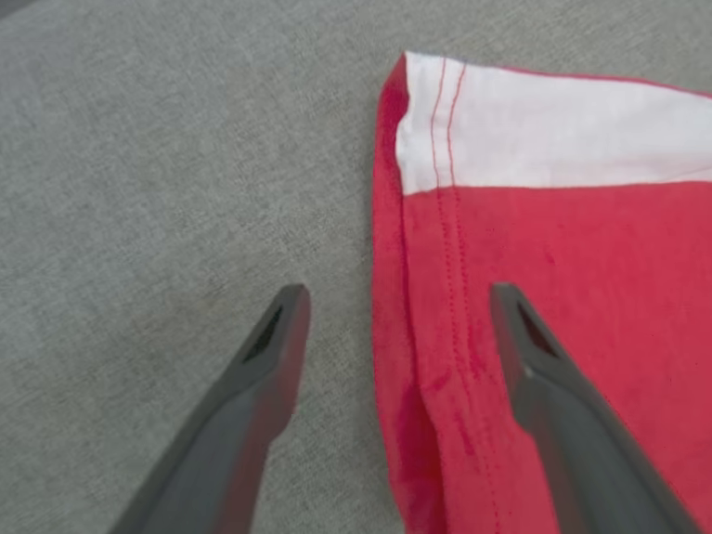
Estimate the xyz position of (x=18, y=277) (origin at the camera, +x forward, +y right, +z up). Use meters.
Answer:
(0.149, -0.103, -0.003)

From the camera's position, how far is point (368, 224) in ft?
0.52

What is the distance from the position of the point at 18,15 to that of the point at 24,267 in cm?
8.4

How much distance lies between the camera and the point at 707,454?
0.14 metres

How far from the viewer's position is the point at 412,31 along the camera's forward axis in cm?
16.6

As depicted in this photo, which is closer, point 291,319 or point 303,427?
point 291,319

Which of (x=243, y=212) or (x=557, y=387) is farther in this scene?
(x=243, y=212)

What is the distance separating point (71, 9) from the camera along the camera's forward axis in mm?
160

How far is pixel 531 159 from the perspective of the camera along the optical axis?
16.2 centimetres

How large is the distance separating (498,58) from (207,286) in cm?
13.4

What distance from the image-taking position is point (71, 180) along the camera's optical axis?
0.501 ft

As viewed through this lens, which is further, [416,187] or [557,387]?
[416,187]

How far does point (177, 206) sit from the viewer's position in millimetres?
154

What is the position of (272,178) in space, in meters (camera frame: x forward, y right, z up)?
(0.157, -0.027, 0.030)

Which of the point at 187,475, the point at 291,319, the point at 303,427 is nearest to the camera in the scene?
the point at 187,475

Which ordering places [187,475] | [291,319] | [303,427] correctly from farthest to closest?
[303,427]
[291,319]
[187,475]

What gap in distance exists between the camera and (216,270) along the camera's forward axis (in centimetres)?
15.3

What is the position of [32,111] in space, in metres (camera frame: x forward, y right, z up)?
(0.155, -0.103, 0.050)

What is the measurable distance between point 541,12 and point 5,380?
22.6cm

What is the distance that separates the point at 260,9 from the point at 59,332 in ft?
0.41

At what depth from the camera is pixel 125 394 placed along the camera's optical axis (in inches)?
5.84

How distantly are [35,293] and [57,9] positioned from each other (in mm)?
95

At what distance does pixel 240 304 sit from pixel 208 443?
3.32 inches
